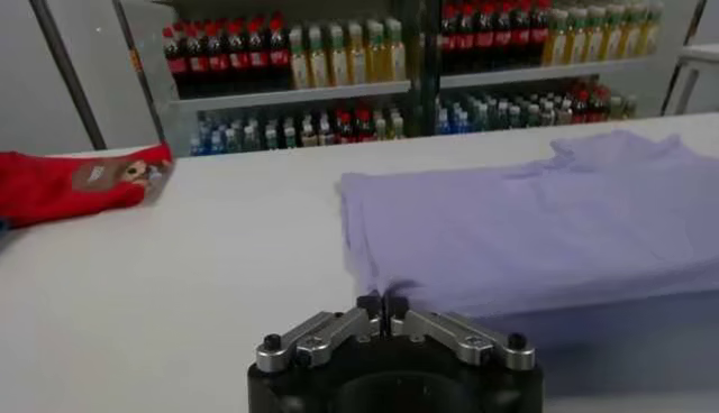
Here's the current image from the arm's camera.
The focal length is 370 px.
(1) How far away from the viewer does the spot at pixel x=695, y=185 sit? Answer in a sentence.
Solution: I'd estimate 46.9 centimetres.
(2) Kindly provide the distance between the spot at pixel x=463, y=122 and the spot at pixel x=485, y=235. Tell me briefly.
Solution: Approximately 116.9 centimetres.
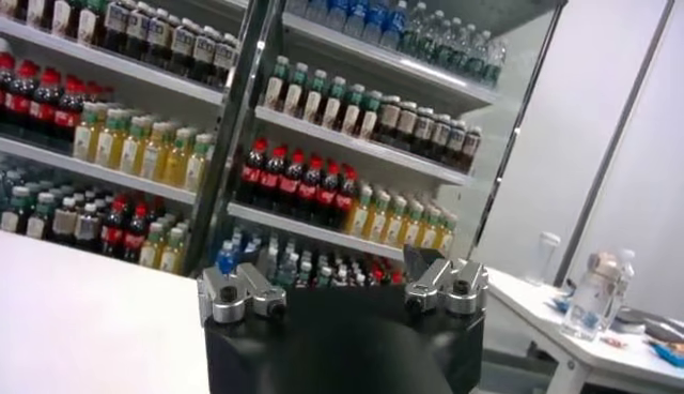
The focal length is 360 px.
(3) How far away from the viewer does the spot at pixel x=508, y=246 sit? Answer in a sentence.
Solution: I'd estimate 209.3 centimetres.
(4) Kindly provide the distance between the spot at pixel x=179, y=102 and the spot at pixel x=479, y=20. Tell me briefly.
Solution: Approximately 129.4 centimetres.
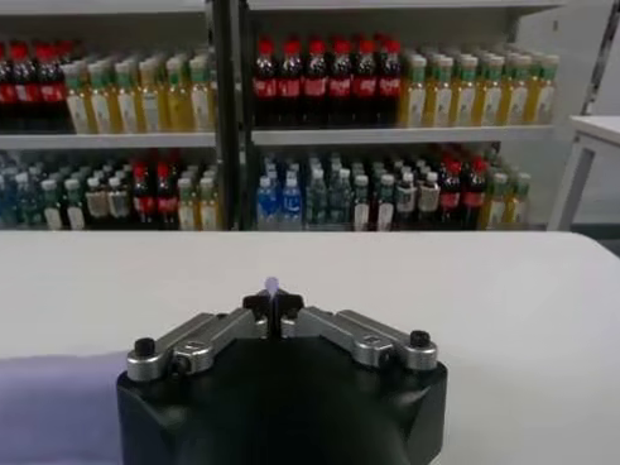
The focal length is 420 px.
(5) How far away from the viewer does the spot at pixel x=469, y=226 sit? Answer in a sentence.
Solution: I'd estimate 137.8 centimetres.
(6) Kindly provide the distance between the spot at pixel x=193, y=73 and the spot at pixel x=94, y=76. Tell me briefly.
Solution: Approximately 28.3 centimetres.
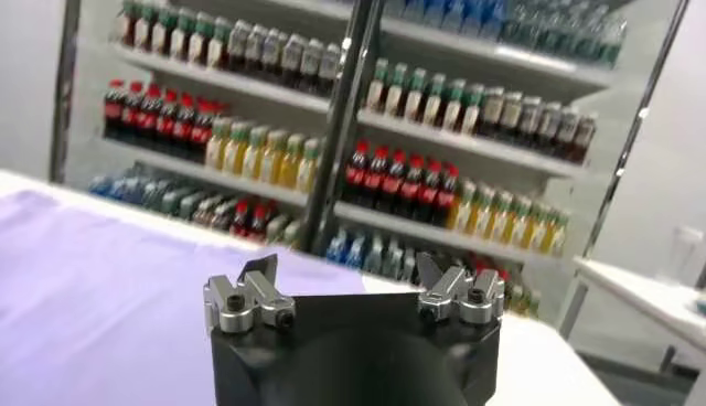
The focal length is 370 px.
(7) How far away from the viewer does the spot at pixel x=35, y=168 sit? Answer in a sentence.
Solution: I'd estimate 202.2 centimetres.
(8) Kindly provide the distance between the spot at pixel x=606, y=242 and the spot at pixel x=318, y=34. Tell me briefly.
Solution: Approximately 182.6 centimetres.
